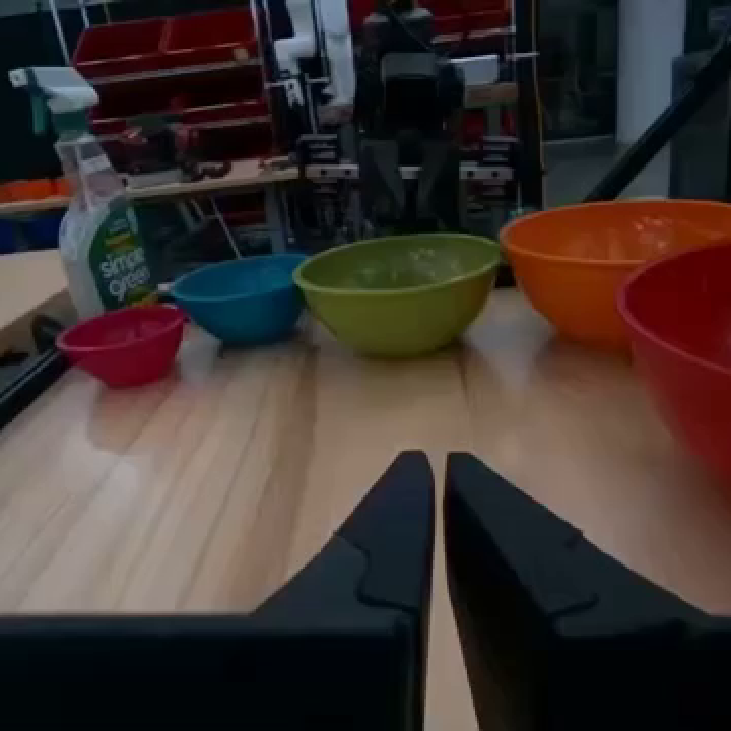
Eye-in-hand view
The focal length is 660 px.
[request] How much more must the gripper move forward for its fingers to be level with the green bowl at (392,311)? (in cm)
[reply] 44.1 cm forward.
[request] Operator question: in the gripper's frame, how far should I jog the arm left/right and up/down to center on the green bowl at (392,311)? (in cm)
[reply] It's 1.0 cm left and 8.7 cm down.
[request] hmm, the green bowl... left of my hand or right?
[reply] I'd say left.
